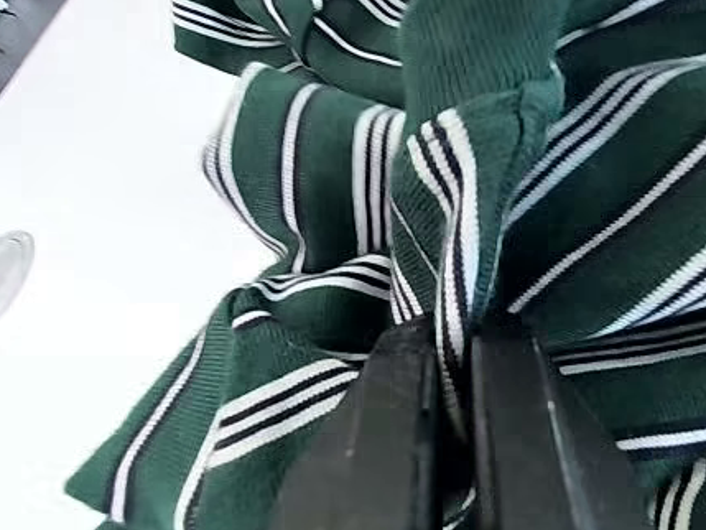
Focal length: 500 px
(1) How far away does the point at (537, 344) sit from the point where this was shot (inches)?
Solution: around 2.9 in
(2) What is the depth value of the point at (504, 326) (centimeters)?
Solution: around 7.8 cm
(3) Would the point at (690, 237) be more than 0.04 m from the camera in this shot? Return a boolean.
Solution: true
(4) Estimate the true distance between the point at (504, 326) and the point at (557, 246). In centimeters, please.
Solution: around 2.4 cm
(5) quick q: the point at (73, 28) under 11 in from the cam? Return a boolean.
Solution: false
